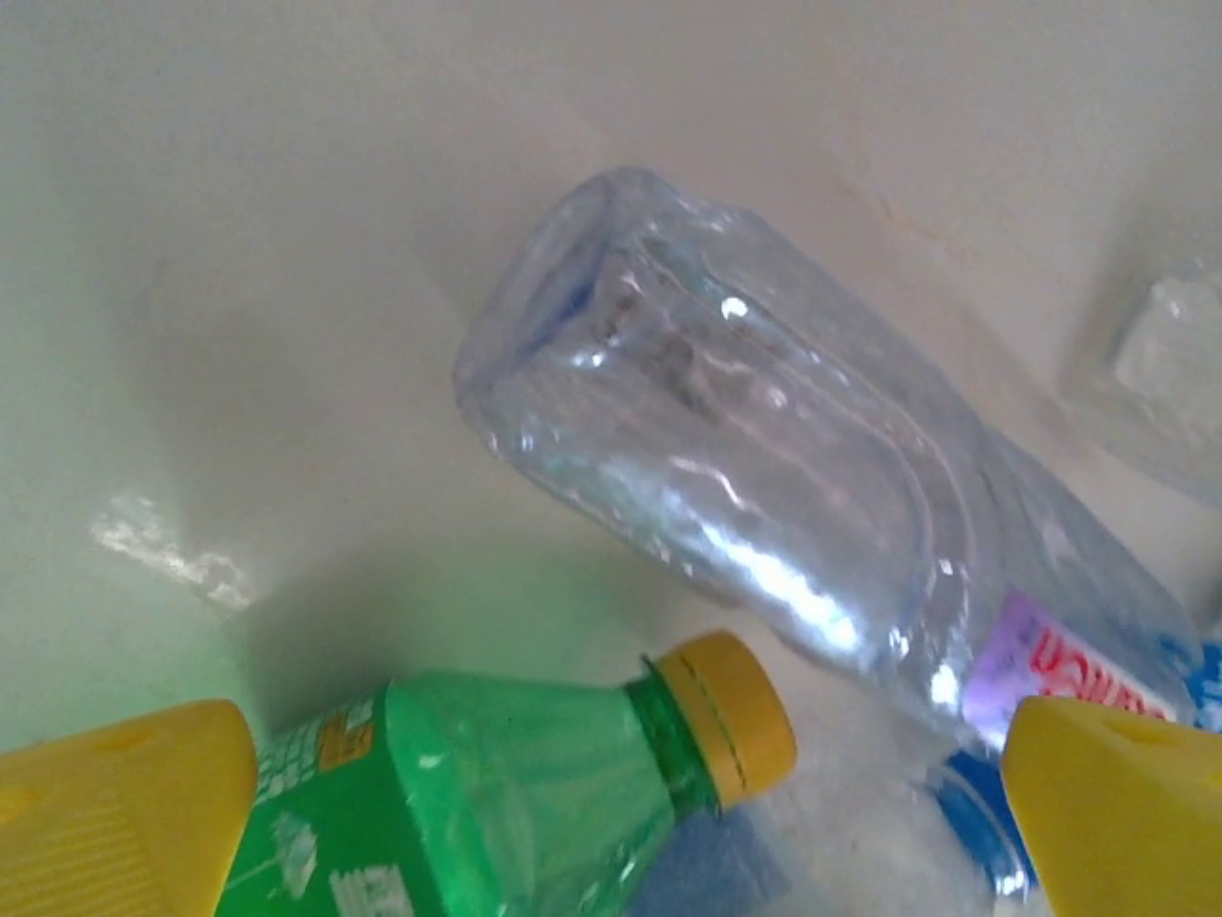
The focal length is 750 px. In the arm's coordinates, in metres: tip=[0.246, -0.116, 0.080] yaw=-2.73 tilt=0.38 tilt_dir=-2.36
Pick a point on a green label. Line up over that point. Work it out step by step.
Green label: at (329, 849)
Going straight down, the gripper lands at: (513, 542)
Error right in the image ≈ -0.039 m
Error up in the image ≈ -0.024 m
Image right, in the arm's axes = (cos(yaw), sin(yaw)) = (cos(-2.73), sin(-2.73)) = (-0.916, -0.400)
Image up, in the arm's axes = (-sin(yaw), cos(yaw)) = (0.400, -0.916)
Move = error right × image right + error up × image up = -0.039 × (-0.916, -0.400) + (-0.024) × (0.400, -0.916) = (0.026, 0.038) m
Target = tip + move = (0.246, -0.116) + (0.026, 0.038) = (0.272, -0.078) m
Length of the move = √(0.026² + 0.038²) = 0.046 m
Already lined up (within 0.02 m)? 0.046 ≥ 0.02, so no
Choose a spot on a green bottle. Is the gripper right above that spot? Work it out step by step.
Green bottle: at (447, 793)
Going straight down, the gripper lands at: (513, 542)
Error right in the image ≈ -0.021 m
Error up in the image ≈ -0.020 m
Image right, in the arm's axes = (cos(yaw), sin(yaw)) = (cos(-2.73), sin(-2.73)) = (-0.916, -0.400)
Image up, in the arm's axes = (-sin(yaw), cos(yaw)) = (0.400, -0.916)
Move = error right × image right + error up × image up = -0.021 × (-0.916, -0.400) + (-0.020) × (0.400, -0.916) = (0.011, 0.027) m
Target = tip + move = (0.246, -0.116) + (0.011, 0.027) = (0.257, -0.089) m
Length of the move = √(0.011² + 0.027²) = 0.029 m
Lined up (within 0.02 m)? 0.029 ≥ 0.02, so no
